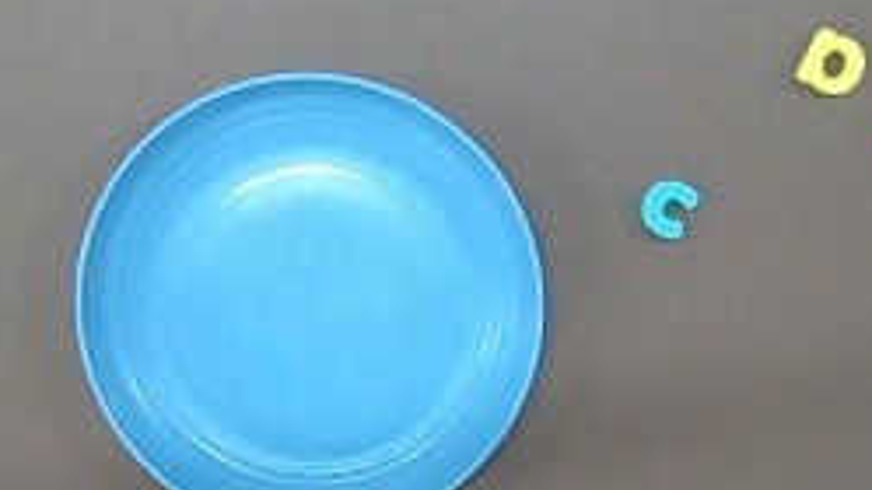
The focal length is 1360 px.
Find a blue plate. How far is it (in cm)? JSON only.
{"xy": [309, 295], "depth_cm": 59.0}
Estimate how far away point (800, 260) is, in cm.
59.0
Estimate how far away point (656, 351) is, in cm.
59.6
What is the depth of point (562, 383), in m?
0.60
